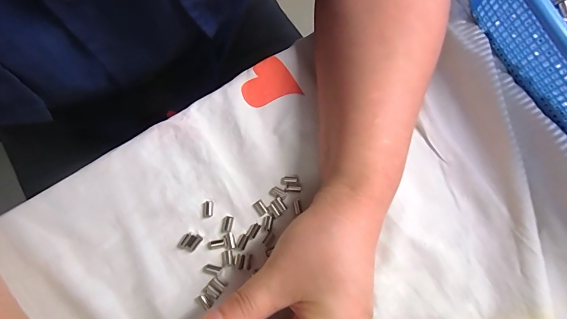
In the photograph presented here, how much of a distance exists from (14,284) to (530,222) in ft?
1.175

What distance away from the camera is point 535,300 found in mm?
222

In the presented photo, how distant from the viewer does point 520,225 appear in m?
0.235

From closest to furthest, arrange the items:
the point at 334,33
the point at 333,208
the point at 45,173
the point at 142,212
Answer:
the point at 333,208
the point at 334,33
the point at 142,212
the point at 45,173

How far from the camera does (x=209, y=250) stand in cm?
24.5

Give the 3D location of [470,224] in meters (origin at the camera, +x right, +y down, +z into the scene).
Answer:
(0.135, 0.047, 0.247)

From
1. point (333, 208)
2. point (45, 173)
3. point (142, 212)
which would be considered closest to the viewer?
point (333, 208)

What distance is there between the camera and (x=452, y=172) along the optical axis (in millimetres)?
254

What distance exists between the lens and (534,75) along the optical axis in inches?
9.56

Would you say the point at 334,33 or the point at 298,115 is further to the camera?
the point at 298,115

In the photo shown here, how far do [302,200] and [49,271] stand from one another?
0.186m

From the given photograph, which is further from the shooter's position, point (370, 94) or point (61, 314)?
point (61, 314)

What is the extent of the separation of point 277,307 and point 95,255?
0.479 feet

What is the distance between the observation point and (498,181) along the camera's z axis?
246 millimetres

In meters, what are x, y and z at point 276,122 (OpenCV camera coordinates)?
(-0.005, -0.028, 0.265)

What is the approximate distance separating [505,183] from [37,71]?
31.7 centimetres

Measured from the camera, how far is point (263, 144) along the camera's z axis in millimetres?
261

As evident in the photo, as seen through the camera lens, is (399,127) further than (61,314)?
No

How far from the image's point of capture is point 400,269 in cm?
23.7

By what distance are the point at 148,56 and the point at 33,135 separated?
27.1cm

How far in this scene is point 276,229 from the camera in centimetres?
24.7

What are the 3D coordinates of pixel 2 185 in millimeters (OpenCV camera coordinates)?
(-378, 35, 459)

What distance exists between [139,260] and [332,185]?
0.149 m
